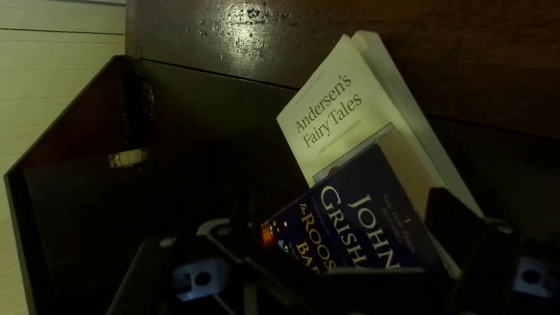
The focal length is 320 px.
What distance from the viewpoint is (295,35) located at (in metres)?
0.316

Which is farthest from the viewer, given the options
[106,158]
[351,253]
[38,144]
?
[38,144]

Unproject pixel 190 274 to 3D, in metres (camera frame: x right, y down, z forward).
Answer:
(-0.028, 0.035, 0.099)

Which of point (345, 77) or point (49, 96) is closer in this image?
point (345, 77)

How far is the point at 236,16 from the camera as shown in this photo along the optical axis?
15.10 inches

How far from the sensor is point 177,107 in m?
0.555

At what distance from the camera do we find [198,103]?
0.493 meters

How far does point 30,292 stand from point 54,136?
0.417m

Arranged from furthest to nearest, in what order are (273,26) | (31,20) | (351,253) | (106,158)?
1. (31,20)
2. (106,158)
3. (273,26)
4. (351,253)

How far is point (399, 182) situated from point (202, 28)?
366mm

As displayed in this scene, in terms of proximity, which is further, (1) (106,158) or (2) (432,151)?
(1) (106,158)

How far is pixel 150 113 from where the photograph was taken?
0.660 m

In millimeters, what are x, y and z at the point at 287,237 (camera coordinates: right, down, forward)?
(5, 75, 309)

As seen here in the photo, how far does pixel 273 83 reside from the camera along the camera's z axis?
35.5 cm

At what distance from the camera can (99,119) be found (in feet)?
2.352

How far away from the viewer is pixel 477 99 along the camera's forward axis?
20.7cm

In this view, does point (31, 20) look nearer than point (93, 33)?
Yes

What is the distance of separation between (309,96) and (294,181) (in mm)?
108

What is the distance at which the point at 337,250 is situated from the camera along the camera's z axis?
259 millimetres

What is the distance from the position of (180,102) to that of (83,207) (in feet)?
0.748

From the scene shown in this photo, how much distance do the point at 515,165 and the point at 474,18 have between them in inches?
3.74

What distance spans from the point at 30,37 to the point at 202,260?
1131 millimetres

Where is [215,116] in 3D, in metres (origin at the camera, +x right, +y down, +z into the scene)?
(-0.096, -0.061, 0.461)
